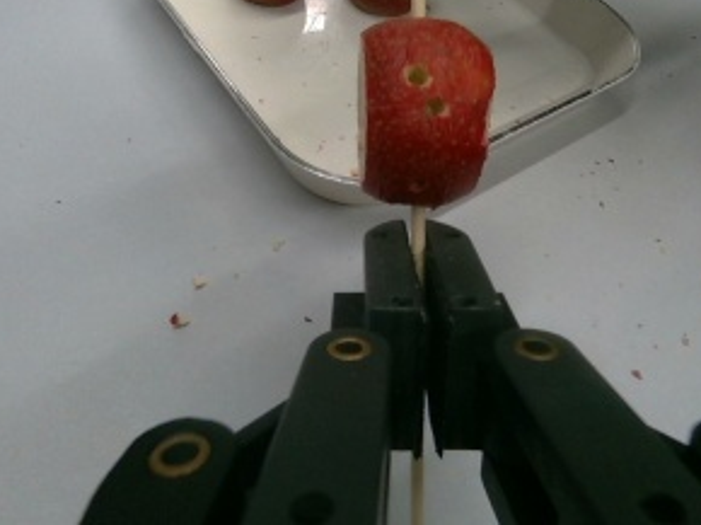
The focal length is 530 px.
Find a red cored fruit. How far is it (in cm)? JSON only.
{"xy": [426, 73], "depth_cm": 6.8}
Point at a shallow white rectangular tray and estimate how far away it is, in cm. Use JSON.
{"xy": [276, 52], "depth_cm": 18.0}
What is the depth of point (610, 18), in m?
0.200
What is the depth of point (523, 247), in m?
0.154
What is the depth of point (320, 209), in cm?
15.0
